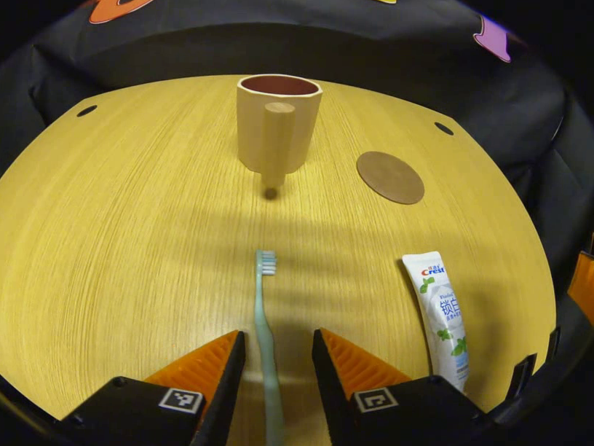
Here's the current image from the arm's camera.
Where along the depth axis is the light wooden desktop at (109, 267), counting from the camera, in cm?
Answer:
That's 12.9 centimeters.
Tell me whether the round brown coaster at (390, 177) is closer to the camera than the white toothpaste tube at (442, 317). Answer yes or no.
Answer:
No
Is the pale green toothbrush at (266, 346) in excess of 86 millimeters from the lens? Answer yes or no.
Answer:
Yes
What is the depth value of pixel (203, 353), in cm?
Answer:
Estimated at 9.8 centimeters.
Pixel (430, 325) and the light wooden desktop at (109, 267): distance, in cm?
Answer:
It comes to 25.1 centimeters.
